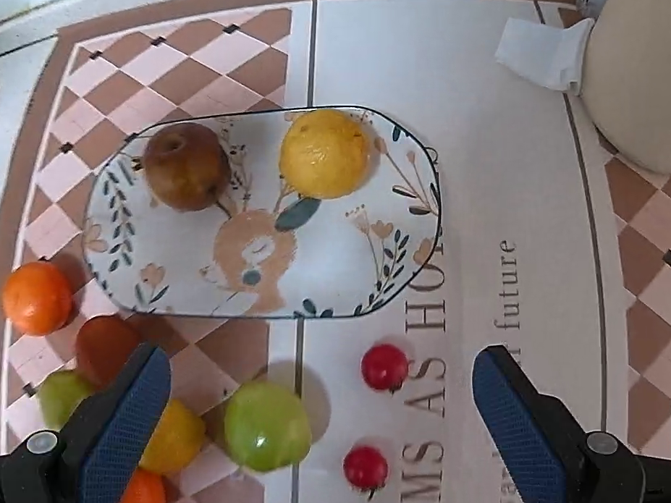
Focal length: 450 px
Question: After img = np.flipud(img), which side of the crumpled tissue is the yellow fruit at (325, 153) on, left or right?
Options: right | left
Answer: left

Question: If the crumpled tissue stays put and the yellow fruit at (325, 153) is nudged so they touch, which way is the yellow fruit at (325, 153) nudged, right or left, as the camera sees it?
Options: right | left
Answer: right

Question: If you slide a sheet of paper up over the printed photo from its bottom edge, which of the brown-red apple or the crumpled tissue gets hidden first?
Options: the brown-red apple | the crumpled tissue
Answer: the brown-red apple

